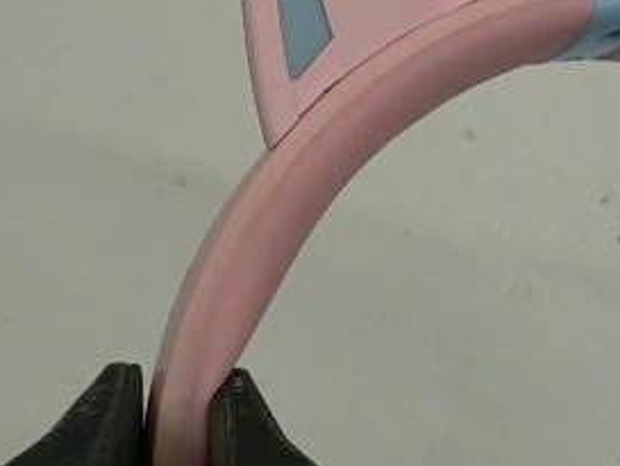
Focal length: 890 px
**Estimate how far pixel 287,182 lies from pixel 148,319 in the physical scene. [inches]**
13.8 in.

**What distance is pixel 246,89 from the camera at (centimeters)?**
54.5 cm.

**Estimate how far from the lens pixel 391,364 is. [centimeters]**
47.9 cm.

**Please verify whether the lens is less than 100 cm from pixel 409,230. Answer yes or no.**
Yes.

